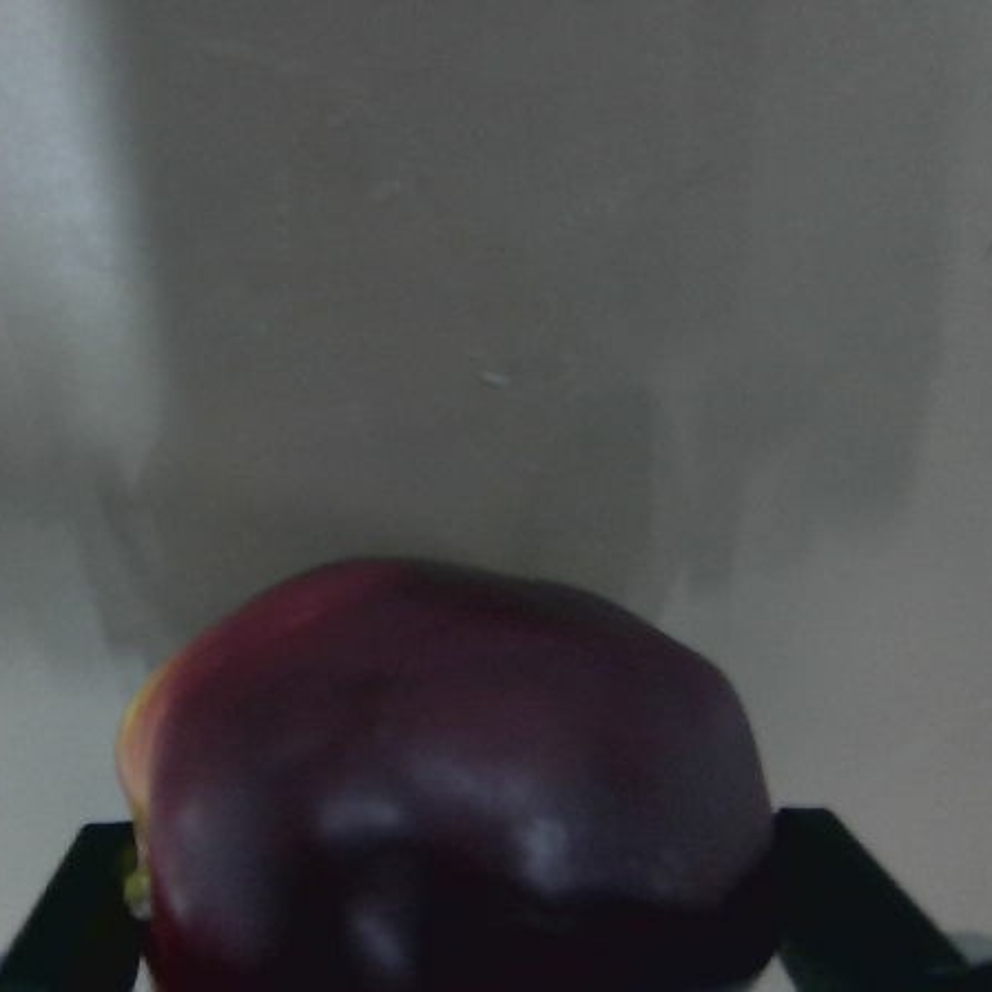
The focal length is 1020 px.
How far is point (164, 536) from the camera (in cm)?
14.2
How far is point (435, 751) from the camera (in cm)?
12.5
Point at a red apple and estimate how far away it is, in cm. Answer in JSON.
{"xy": [415, 776], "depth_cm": 12.4}
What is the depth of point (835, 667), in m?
0.166
